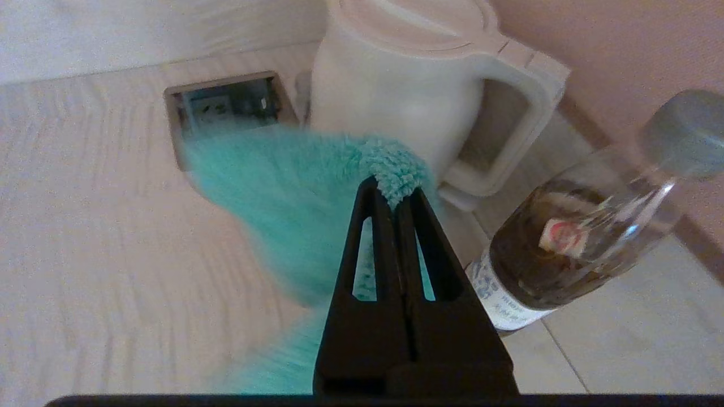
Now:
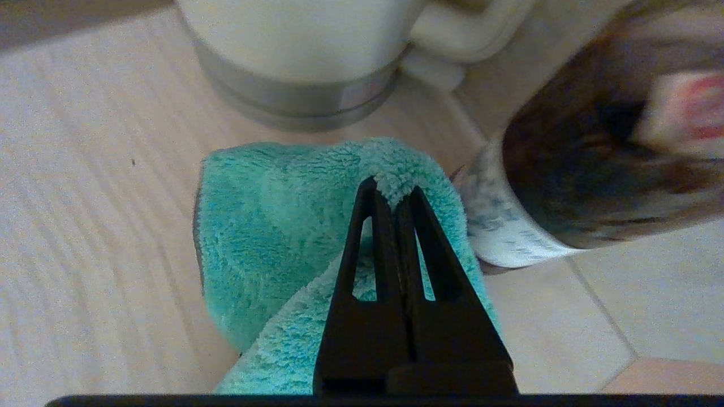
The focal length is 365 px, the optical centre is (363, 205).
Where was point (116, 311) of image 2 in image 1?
[241, 331]
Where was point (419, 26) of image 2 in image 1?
[449, 173]
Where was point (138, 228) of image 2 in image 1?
[259, 280]
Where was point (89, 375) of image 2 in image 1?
[220, 370]
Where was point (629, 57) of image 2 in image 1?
[534, 211]
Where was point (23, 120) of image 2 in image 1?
[201, 205]
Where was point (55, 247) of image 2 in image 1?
[209, 286]
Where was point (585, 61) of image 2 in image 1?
[520, 210]
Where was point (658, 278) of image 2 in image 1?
[607, 348]
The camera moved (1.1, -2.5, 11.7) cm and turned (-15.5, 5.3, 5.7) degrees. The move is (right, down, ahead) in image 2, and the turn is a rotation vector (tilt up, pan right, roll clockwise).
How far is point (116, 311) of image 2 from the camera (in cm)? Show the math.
In image 1: (241, 331)
Lens distortion: small
Without the rotation = (241, 331) rotated by (15.5, -5.3, -5.7) degrees = (219, 243)
Disparity in x = 219 - 116 = 103 px
Pixels from centre = 219 - 363 = -144 px
Depth = (focal length * move right - pixels from centre * move ahead) / disparity = (365 * 1.1 - (-144) * 11.7) / 103 = (401.5 - (-1684.8)) / 103 = 2086.3 / 103 = 20.3 cm
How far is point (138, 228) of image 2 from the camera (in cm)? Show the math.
In image 1: (259, 280)
Lens distortion: small
Without the rotation = (259, 280) rotated by (15.5, -5.3, -5.7) degrees = (227, 193)
Disparity in x = 227 - 138 = 89 px
Pixels from centre = 227 - 363 = -136 px
Depth = (focal length * move right - pixels from centre * move ahead) / disparity = (365 * 1.1 - (-136) * 11.7) / 89 = (401.5 - (-1591.2)) / 89 = 1992.7 / 89 = 22.4 cm
